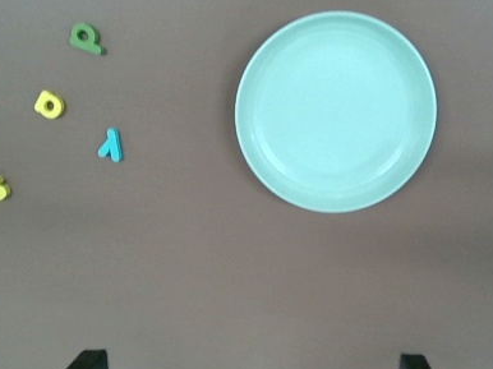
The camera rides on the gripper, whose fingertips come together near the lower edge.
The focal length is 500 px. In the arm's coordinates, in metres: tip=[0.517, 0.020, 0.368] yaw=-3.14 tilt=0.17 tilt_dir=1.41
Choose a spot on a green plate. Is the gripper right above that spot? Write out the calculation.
Green plate: at (335, 112)
Where the gripper would land: (285, 143)
Gap right in the picture ≈ 0.051 m
Gap up in the picture ≈ 0.032 m
Picture right, in the arm's axes = (cos(yaw), sin(yaw)) = (cos(-3.14), sin(-3.14)) = (-1.000, -0.002)
Picture up, in the arm's axes = (-sin(yaw), cos(yaw)) = (0.002, -1.000)
Move = gap right × picture right + gap up × picture up = 0.051 × (-1.000, -0.002) + 0.032 × (0.002, -1.000) = (-0.051, -0.032) m
Goal = tip + move = (0.517, 0.020) + (-0.051, -0.032) = (0.466, -0.012) m
Length of the move = √((-0.051)² + (-0.032)²) = 0.060 m
Lined up (within 0.02 m)? 0.060 ≥ 0.02, so no
